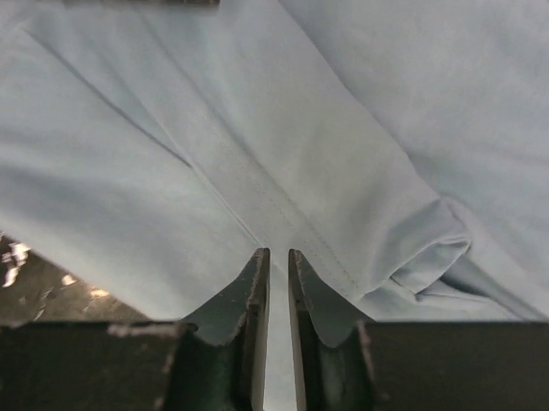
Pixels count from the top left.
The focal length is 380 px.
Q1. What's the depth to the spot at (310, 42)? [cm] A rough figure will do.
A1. About 19cm

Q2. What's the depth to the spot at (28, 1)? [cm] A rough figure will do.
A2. About 20cm

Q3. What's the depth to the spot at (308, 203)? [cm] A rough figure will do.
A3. About 19cm

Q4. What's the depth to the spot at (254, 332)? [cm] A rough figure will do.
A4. About 9cm

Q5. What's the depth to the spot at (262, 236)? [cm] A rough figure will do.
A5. About 19cm

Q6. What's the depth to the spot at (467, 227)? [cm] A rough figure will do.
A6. About 18cm

